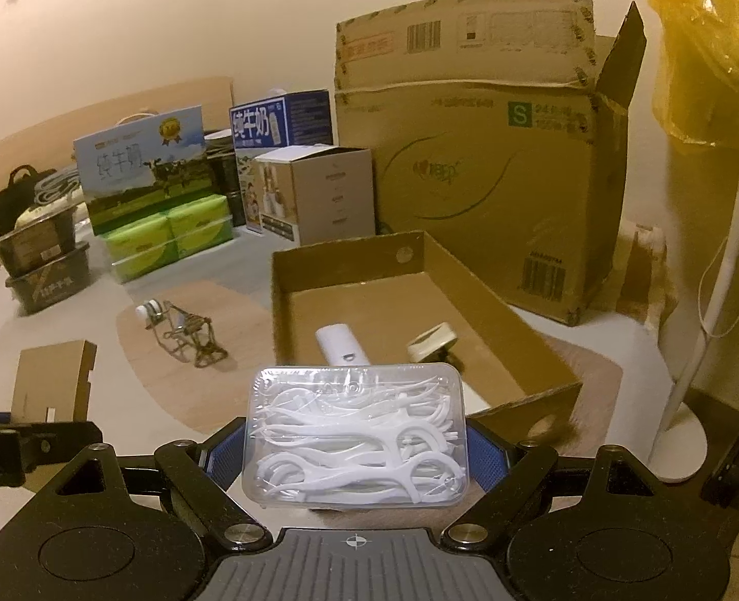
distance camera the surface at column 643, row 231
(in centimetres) 71.6 centimetres
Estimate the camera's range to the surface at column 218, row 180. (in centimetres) 77.4 centimetres
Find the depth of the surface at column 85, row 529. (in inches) 1.7 inches
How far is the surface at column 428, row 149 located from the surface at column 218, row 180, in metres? 0.518 metres
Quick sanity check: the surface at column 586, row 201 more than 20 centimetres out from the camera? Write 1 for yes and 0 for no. 1
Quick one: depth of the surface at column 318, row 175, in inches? 19.3 inches
